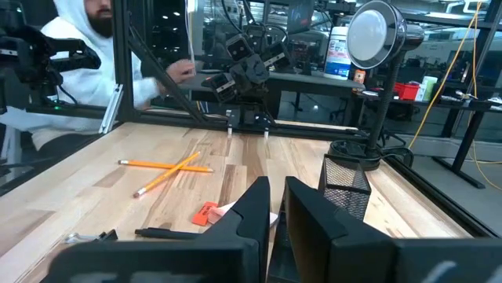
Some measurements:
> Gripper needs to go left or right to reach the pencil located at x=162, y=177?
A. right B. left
B.
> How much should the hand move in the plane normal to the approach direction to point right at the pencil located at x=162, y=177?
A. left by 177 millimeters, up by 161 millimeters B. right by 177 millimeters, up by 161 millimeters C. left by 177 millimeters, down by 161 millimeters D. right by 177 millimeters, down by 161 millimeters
C.
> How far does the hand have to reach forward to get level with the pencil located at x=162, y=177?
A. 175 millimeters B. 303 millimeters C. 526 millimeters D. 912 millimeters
B.
